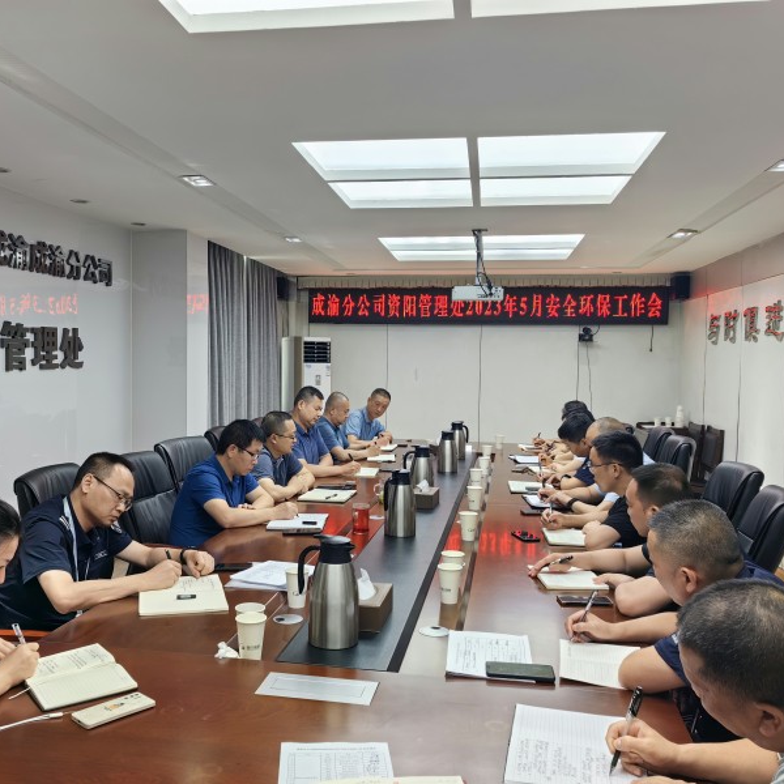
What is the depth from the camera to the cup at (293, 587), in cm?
251.2
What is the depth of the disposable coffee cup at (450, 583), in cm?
260.6
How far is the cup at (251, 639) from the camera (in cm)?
207.3
